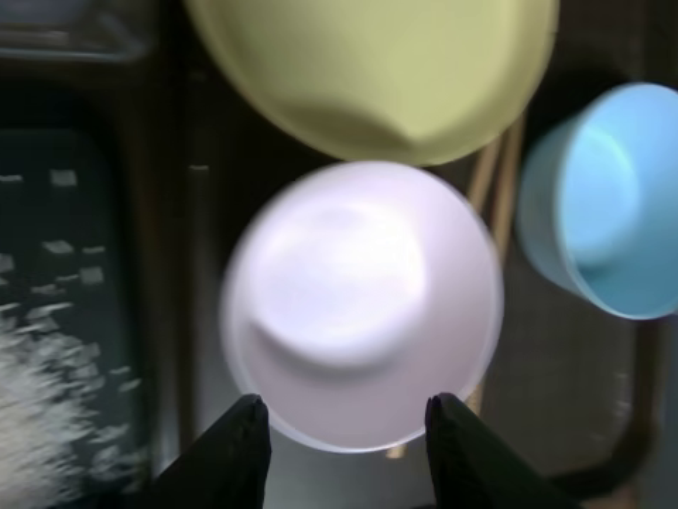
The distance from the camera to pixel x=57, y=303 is 19 cm.
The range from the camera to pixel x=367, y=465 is 24 cm.
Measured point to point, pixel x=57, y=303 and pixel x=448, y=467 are 18 cm apart.
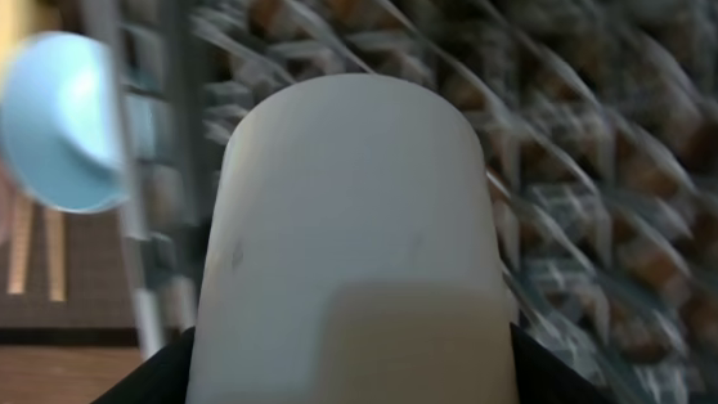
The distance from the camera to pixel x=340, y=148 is 8 cm.
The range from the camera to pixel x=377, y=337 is 7 cm.
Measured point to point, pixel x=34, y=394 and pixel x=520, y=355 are 47 cm apart.
